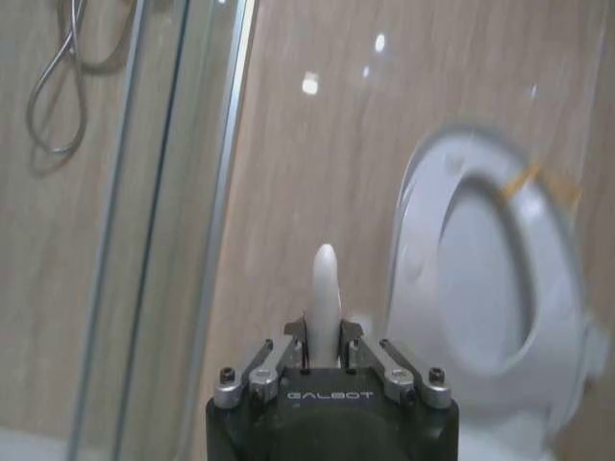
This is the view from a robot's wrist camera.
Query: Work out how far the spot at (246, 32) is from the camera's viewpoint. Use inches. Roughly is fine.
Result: 36 inches
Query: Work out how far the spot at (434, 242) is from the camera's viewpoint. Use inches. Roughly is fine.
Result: 24 inches
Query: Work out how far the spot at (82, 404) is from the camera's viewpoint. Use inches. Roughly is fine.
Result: 18 inches
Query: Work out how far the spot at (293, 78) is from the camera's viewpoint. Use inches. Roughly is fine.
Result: 37 inches
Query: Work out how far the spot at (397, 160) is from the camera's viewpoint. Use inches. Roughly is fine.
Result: 37 inches
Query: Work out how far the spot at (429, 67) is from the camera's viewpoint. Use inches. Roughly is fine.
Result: 37 inches
